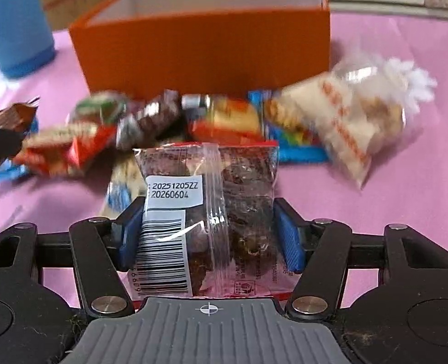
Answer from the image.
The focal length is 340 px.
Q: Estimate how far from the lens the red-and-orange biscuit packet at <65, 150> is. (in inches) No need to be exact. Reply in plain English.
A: The red-and-orange biscuit packet at <65, 150> lies at roughly 11 in from the camera.
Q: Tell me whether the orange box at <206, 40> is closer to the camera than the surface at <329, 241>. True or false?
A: False.
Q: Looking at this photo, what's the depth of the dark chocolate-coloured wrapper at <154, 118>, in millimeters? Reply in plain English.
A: Measured from the camera, the dark chocolate-coloured wrapper at <154, 118> is 278 mm away.
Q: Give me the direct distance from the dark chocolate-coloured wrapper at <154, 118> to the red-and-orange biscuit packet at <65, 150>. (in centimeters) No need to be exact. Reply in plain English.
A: The direct distance between the dark chocolate-coloured wrapper at <154, 118> and the red-and-orange biscuit packet at <65, 150> works out to 9 cm.
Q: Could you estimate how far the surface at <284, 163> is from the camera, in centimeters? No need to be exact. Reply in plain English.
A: The range from the camera to the surface at <284, 163> is 29 cm.
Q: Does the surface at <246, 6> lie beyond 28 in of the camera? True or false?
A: False.
